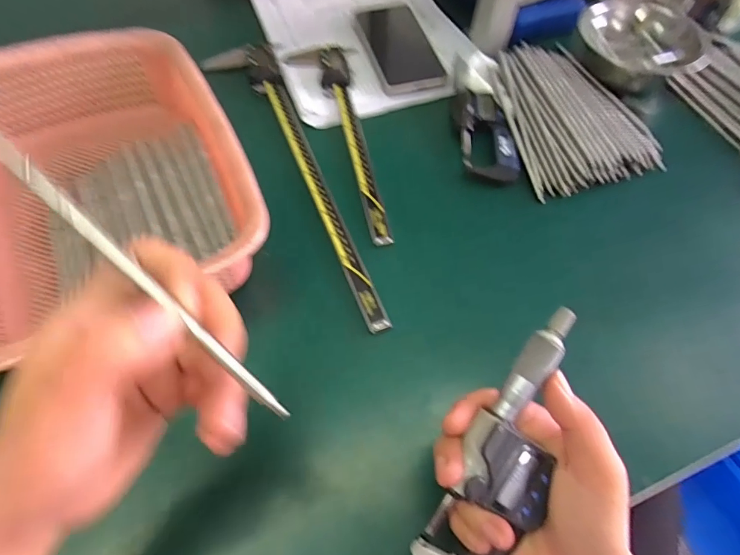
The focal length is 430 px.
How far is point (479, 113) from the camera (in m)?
0.419
